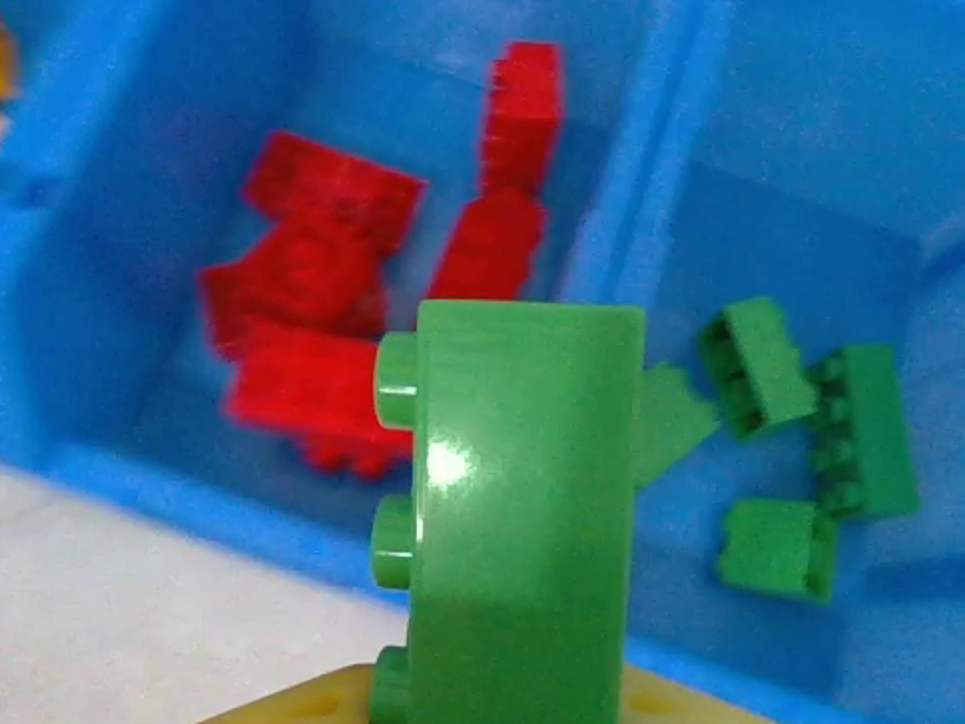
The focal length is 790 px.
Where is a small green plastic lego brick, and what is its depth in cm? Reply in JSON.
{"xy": [752, 360], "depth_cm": 28.8}
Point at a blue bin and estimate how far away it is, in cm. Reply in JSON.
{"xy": [846, 130], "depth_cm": 30.3}
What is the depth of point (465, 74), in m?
0.334
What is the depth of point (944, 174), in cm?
30.5
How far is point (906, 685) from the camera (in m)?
0.251
